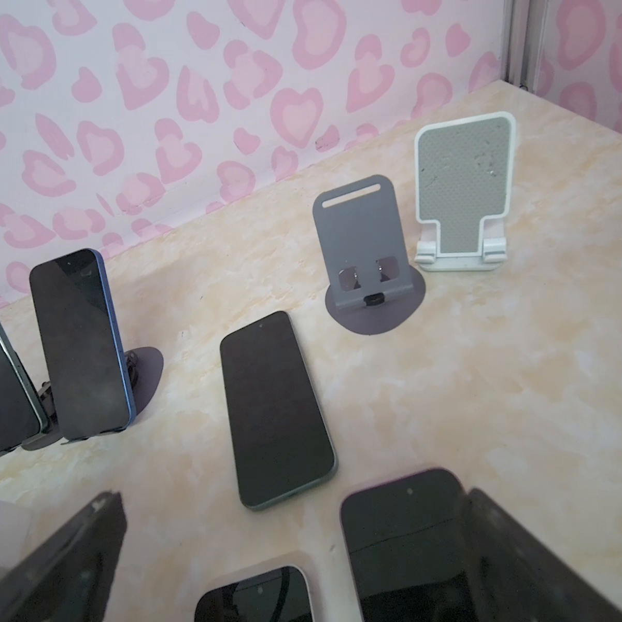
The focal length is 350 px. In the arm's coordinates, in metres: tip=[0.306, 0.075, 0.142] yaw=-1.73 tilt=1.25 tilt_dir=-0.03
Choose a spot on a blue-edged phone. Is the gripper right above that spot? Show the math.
Blue-edged phone: pixel (81, 345)
Going straight down, the gripper lands at: (371, 583)
Error right in the picture: about -0.207 m
Error up in the picture: about 0.159 m
Picture right, in the arm's axes = (cos(yaw), sin(yaw)) = (cos(-1.73), sin(-1.73)) = (-0.159, -0.987)
Picture up, in the arm's axes = (-sin(yaw), cos(yaw)) = (0.987, -0.159)
Move = error right * picture right + error up * picture up = -0.207 * (-0.159, -0.987) + 0.159 * (0.987, -0.159) = (0.190, 0.179) m
Target = tip + move = (0.306, 0.075) + (0.190, 0.179) = (0.496, 0.254) m
Distance to move = sqrt(0.190^2 + 0.179^2) = 0.261 m
Lined up (within 0.02 m)? 0.261 >= 0.02, so no
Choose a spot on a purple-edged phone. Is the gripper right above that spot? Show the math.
Purple-edged phone: pixel (407, 543)
Going straight down, the gripper lands at: (371, 583)
Error right in the picture: about 0.022 m
Error up in the picture: about 0.016 m
Picture right, in the arm's axes = (cos(yaw), sin(yaw)) = (cos(-1.73), sin(-1.73)) = (-0.159, -0.987)
Picture up, in the arm's axes = (-sin(yaw), cos(yaw)) = (0.987, -0.159)
Move = error right * picture right + error up * picture up = 0.022 * (-0.159, -0.987) + 0.016 * (0.987, -0.159) = (0.012, -0.024) m
Target = tip + move = (0.306, 0.075) + (0.012, -0.024) = (0.318, 0.051) m
Distance to move = sqrt(0.012^2 + (-0.024)^2) = 0.027 m
Lined up (within 0.02 m)? 0.027 >= 0.02, so no
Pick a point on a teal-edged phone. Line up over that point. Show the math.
Teal-edged phone: pixel (277, 409)
Going straight down, the gripper lands at: (371, 583)
Error right in the picture: about -0.052 m
Error up in the picture: about 0.104 m
Picture right, in the arm's axes = (cos(yaw), sin(yaw)) = (cos(-1.73), sin(-1.73)) = (-0.159, -0.987)
Picture up, in the arm's axes = (-sin(yaw), cos(yaw)) = (0.987, -0.159)
Move = error right * picture right + error up * picture up = -0.052 * (-0.159, -0.987) + 0.104 * (0.987, -0.159) = (0.111, 0.035) m
Target = tip + move = (0.306, 0.075) + (0.111, 0.035) = (0.417, 0.110) m
Distance to move = sqrt(0.111^2 + 0.035^2) = 0.116 m
Lined up already (within 0.02 m)? 0.116 >= 0.02, so no
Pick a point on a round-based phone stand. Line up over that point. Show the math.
Round-based phone stand: pixel (144, 377)
Going straight down, the gripper lands at: (371, 583)
Error right in the picture: about -0.194 m
Error up in the picture: about 0.167 m
Picture right, in the arm's axes = (cos(yaw), sin(yaw)) = (cos(-1.73), sin(-1.73)) = (-0.159, -0.987)
Picture up, in the arm's axes = (-sin(yaw), cos(yaw)) = (0.987, -0.159)
Move = error right * picture right + error up * picture up = -0.194 * (-0.159, -0.987) + 0.167 * (0.987, -0.159) = (0.196, 0.165) m
Target = tip + move = (0.306, 0.075) + (0.196, 0.165) = (0.502, 0.240) m
Distance to move = sqrt(0.196^2 + 0.165^2) = 0.256 m
Lined up already (within 0.02 m)? 0.256 >= 0.02, so no
